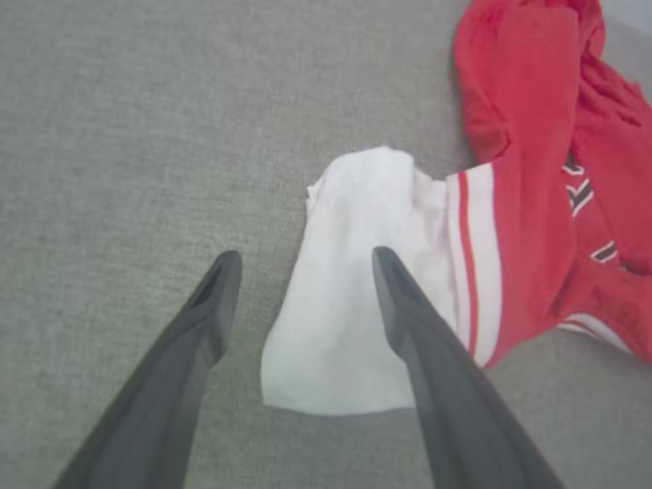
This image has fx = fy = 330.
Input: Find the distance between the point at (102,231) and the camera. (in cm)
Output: Close to 13.7 cm.
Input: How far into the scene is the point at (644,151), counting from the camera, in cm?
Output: The point at (644,151) sits about 20.3 cm away.
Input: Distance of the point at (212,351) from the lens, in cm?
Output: The depth is 7.9 cm.
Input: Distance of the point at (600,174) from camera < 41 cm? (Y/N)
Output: Y
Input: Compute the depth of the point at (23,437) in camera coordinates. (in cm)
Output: 11.6 cm, roughly.
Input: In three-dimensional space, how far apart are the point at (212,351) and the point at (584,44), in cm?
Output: That's roughly 31.5 cm.
